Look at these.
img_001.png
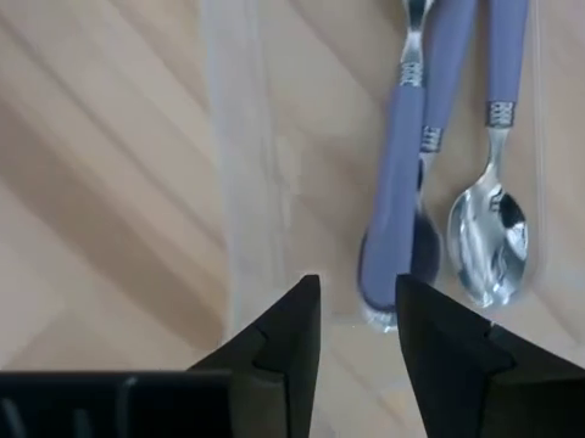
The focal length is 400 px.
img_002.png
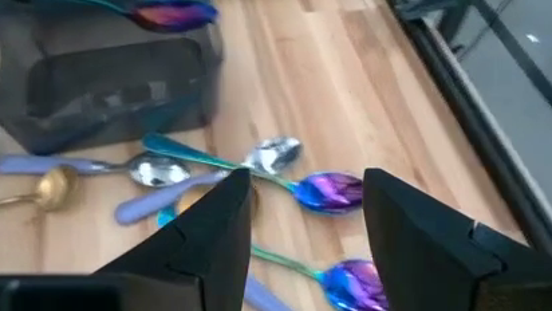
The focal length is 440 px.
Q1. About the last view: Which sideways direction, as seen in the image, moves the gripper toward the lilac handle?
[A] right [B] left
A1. B

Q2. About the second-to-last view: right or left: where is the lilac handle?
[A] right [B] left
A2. A

